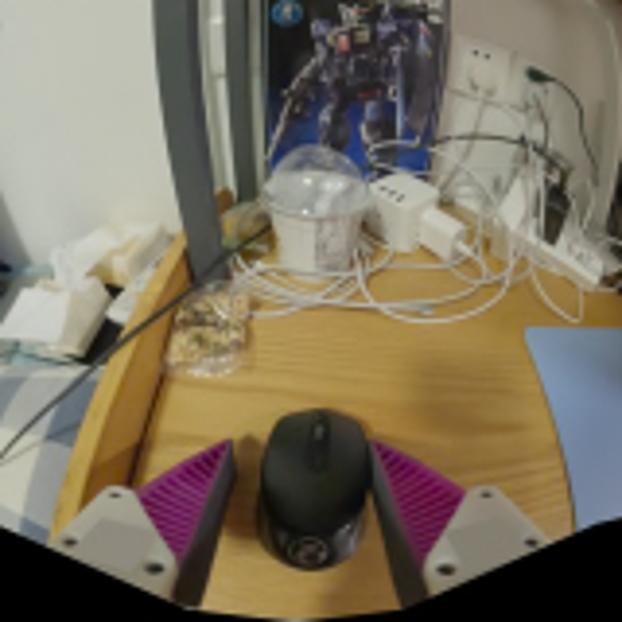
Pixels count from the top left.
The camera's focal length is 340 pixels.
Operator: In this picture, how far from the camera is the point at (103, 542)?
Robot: 7 cm
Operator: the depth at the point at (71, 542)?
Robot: 6 cm
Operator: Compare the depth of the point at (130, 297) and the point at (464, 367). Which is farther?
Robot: the point at (130, 297)
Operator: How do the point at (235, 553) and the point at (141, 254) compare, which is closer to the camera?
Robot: the point at (235, 553)
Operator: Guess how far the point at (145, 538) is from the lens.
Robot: 7 cm
